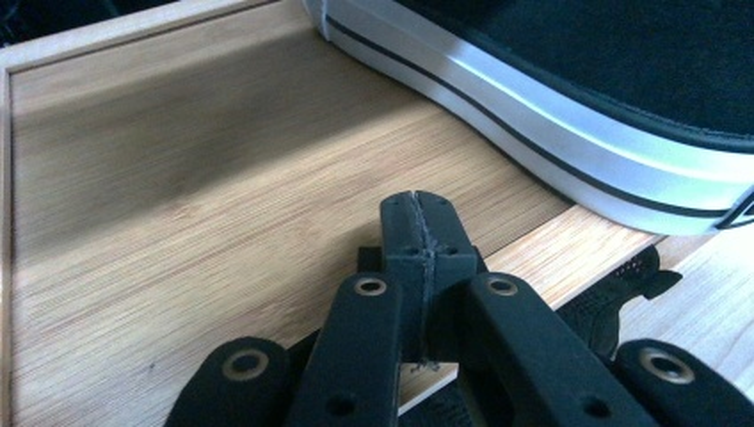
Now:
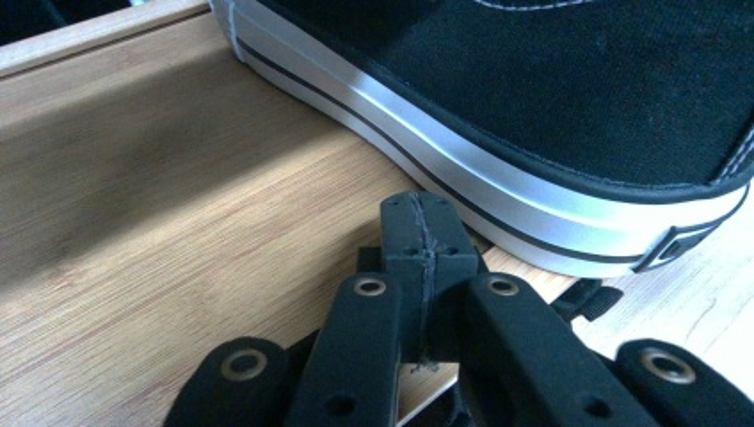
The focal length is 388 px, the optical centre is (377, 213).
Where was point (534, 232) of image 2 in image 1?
[623, 184]
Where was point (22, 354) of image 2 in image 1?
[151, 269]
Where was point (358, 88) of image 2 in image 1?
[454, 56]
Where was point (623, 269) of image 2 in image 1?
[707, 225]
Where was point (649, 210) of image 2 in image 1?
[746, 160]
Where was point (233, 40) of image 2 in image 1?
[323, 18]
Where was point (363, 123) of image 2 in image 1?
[451, 92]
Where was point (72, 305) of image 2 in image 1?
[189, 232]
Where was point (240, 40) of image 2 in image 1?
[330, 17]
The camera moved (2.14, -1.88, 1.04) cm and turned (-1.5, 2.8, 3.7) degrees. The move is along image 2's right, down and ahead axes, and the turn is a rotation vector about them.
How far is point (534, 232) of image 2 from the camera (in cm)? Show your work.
In image 1: (623, 184)
Lens distortion: small
Corrected for the turn = (623, 184) rotated by (1.5, -2.8, -3.7) degrees = (595, 160)
Shift in y = 160 - 232 = -72 px
Pixels from centre = 160 - 213 = -53 px
Depth = (focal length * move down - pixels from centre * move ahead) / shift = (388 * (-1.88) - (-53) * 1.04) / (-72) = (-729.44 - (-55.12)) / (-72) = -674.32 / (-72) = 9.4 cm
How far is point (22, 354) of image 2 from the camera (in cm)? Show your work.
In image 1: (151, 269)
Lens distortion: small
Corrected for the turn = (151, 269) rotated by (1.5, -2.8, -3.7) degrees = (130, 276)
Shift in x = 130 - 22 = 108 px
Pixels from centre = 130 - 377 = -247 px
Depth = (focal length * move right - pixels from centre * move ahead) / shift = (388 * 2.14 - (-247) * 1.04) / 108 = (830.32 - (-256.88)) / 108 = 1087.2 / 108 = 10.1 cm
